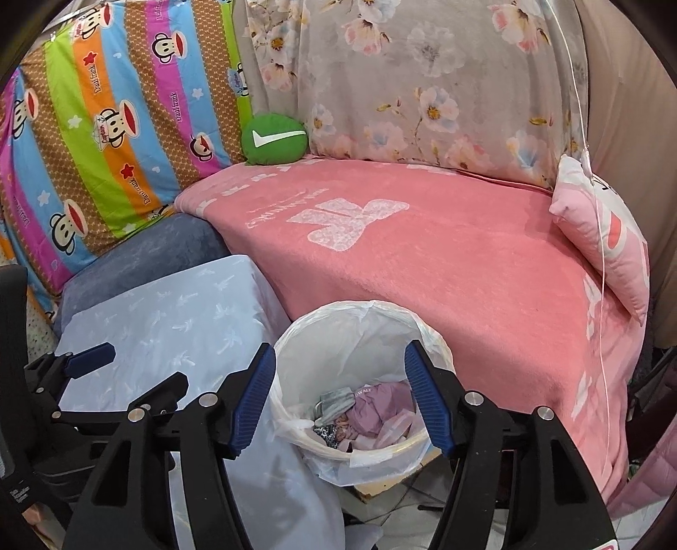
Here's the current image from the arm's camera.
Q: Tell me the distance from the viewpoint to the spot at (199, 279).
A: It's roughly 55.1 centimeters from the lens.
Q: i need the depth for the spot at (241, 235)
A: About 67.0 centimeters.
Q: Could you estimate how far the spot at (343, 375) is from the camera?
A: The spot at (343, 375) sits about 50.4 centimeters away.
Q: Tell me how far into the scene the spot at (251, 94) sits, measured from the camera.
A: Roughly 106.4 centimeters.
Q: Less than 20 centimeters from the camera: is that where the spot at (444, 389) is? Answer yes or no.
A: Yes
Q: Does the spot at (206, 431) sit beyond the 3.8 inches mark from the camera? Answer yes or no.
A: No
